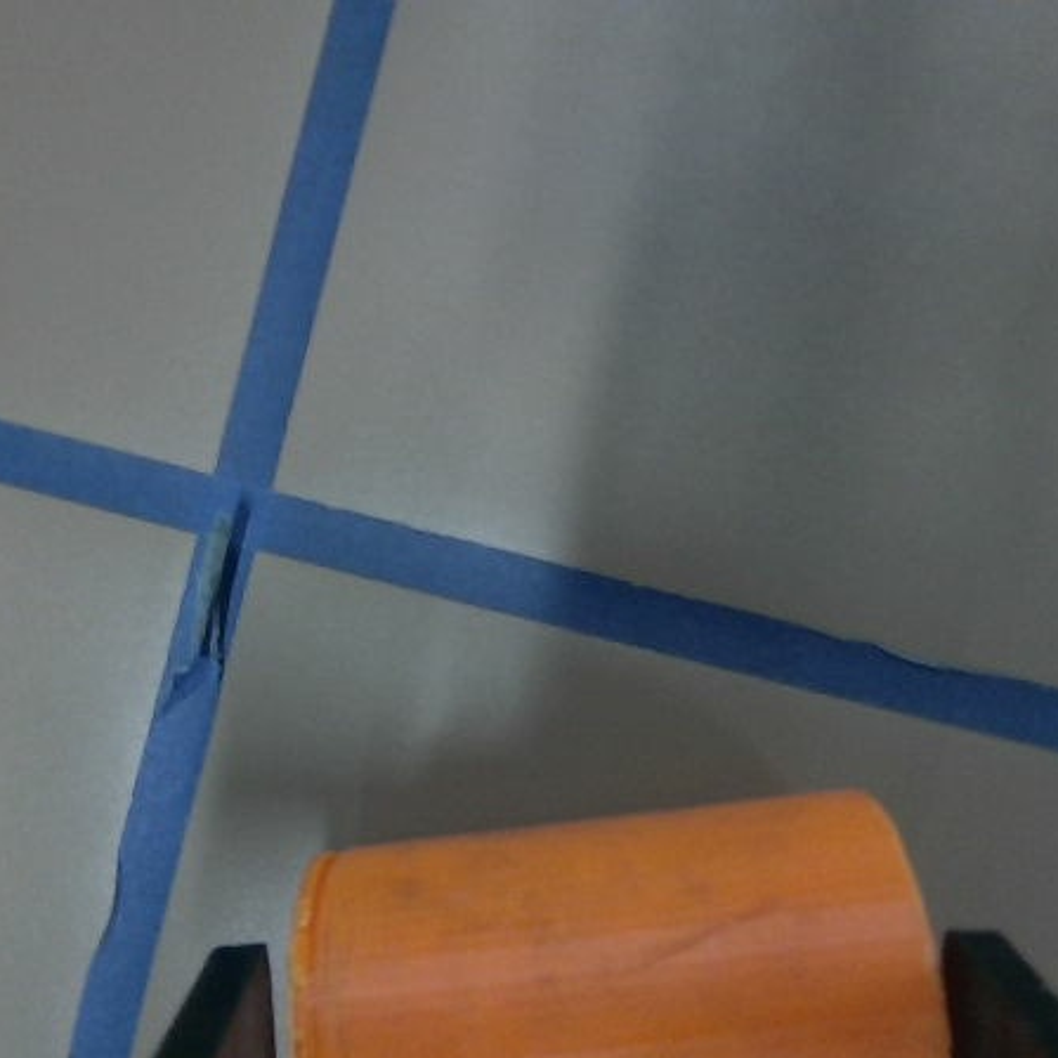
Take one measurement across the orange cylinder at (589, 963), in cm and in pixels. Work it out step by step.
True size ≈ 8.1 cm
Edges: (294, 963), (938, 963)
Apparent size = 938 − 294 = 644 px
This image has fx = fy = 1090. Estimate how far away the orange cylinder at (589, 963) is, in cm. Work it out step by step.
Depth = focal length × true size / apparent size = 1090 × 8.1 / 644 = 13.7 cm
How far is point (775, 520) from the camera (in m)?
0.18
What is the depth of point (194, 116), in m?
0.18
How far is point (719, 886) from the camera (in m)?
0.14
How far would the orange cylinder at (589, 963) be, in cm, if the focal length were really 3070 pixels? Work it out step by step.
Depth = focal length × true size / apparent size = 3070 × 8.1 / 644 = 38.6 cm
